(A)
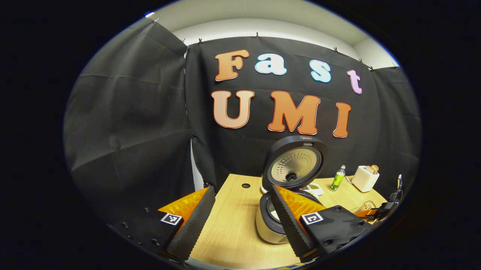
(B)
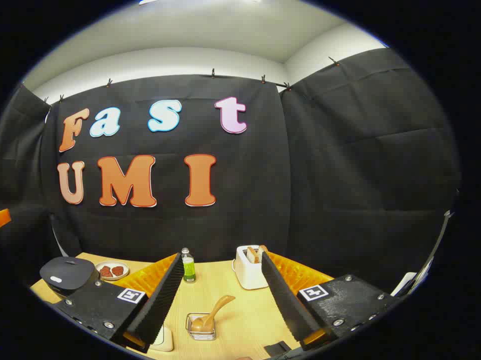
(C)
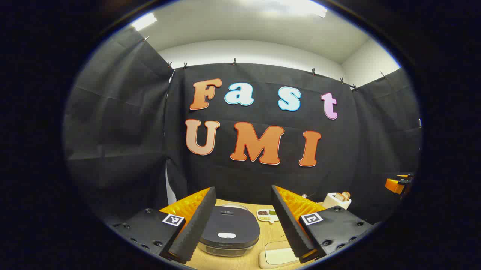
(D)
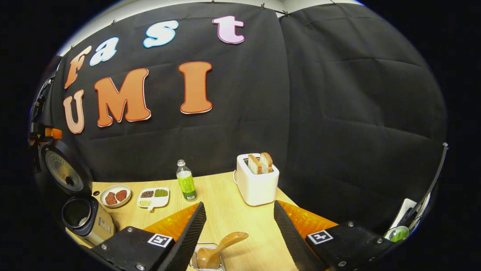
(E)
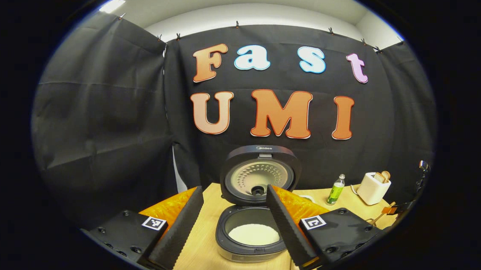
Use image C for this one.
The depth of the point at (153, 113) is 82.3 cm.
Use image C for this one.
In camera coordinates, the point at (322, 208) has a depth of 6.9 cm.
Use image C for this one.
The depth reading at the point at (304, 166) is 81.0 cm.
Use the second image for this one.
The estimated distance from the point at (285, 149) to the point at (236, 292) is 94.4 cm.
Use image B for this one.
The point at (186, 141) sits 82.1 cm from the camera.
